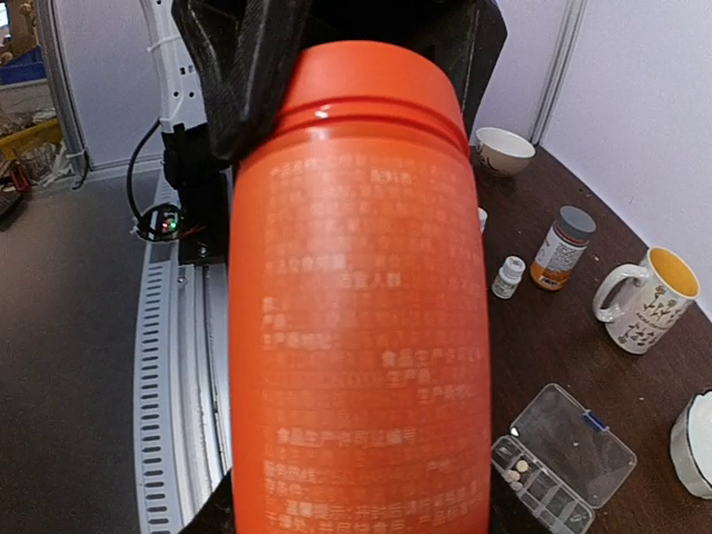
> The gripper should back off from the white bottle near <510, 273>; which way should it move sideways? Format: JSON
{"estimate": "left"}
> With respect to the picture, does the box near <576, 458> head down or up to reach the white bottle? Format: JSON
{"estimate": "up"}
